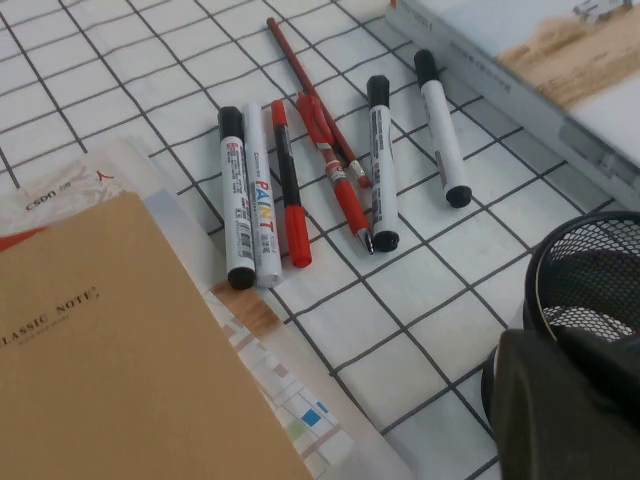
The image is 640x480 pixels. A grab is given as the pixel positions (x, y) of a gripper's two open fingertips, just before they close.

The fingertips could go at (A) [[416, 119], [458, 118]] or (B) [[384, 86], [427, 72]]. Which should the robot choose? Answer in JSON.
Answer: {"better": "A", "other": "finger_hits_object"}

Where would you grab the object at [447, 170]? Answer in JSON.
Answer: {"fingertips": [[411, 128], [465, 125]]}

